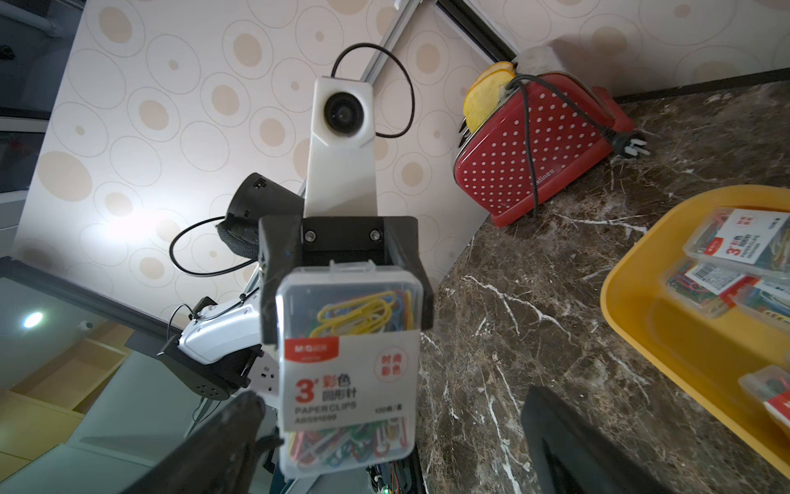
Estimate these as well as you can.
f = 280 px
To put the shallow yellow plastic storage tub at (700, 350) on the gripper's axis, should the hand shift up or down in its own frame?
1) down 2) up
1
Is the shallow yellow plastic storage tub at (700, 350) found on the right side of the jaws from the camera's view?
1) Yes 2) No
1
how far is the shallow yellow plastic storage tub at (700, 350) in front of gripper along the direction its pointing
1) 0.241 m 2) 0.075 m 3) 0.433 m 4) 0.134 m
4
